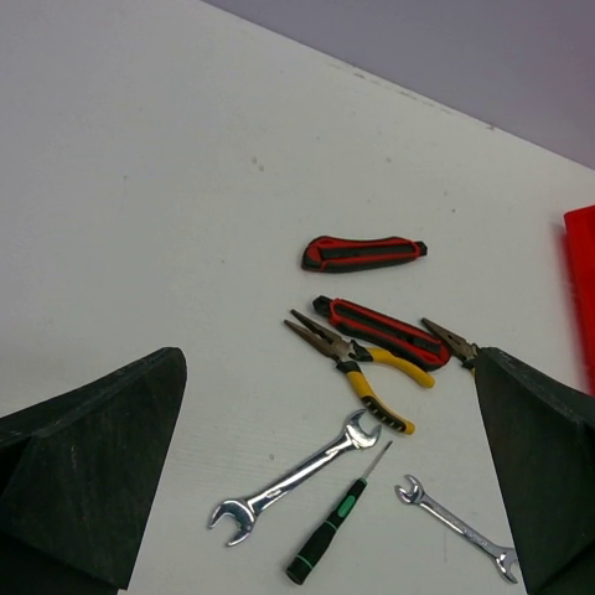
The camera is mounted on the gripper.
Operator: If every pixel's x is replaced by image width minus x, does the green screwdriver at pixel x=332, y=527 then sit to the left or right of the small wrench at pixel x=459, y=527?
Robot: right
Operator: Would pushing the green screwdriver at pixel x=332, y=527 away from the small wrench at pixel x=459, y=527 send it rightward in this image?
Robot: no
